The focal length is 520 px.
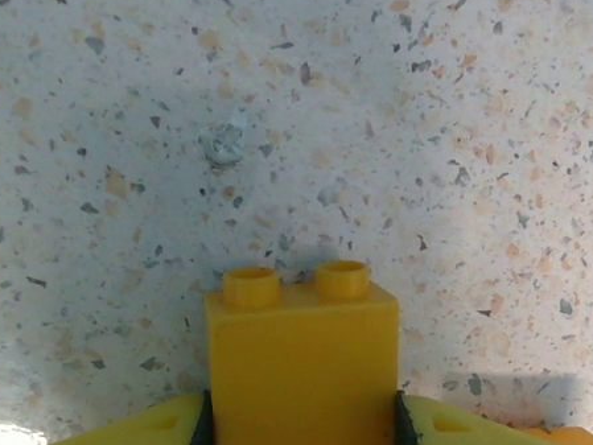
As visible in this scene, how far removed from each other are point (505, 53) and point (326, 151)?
0.133 ft

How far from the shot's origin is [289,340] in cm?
8.2

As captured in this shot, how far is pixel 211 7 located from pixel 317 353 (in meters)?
0.060

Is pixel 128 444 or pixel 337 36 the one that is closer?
pixel 128 444

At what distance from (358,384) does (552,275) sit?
5.3 cm

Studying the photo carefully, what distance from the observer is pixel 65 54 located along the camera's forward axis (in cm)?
8.2

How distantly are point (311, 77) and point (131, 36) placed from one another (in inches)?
1.21

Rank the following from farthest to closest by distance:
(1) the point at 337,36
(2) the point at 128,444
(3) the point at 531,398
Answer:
(3) the point at 531,398, (1) the point at 337,36, (2) the point at 128,444

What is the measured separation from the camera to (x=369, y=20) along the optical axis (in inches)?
3.66

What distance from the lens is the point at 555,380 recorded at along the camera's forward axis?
11.4cm

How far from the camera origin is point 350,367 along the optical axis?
0.278 ft

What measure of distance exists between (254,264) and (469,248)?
1.73 inches

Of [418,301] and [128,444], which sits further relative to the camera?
[418,301]

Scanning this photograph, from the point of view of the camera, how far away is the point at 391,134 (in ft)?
0.317

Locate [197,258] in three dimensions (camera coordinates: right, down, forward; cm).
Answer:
(-1.8, 0.6, 9.2)

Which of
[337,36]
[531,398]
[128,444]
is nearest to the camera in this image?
[128,444]

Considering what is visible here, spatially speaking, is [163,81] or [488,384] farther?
[488,384]

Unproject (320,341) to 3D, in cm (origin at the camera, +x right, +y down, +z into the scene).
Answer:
(0.4, 1.9, 8.3)

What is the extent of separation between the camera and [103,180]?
0.086 meters

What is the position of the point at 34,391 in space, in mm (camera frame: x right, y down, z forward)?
(-46, 29, 88)

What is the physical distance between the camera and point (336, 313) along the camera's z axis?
83mm

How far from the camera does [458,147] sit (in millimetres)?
100

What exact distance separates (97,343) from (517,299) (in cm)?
8.4
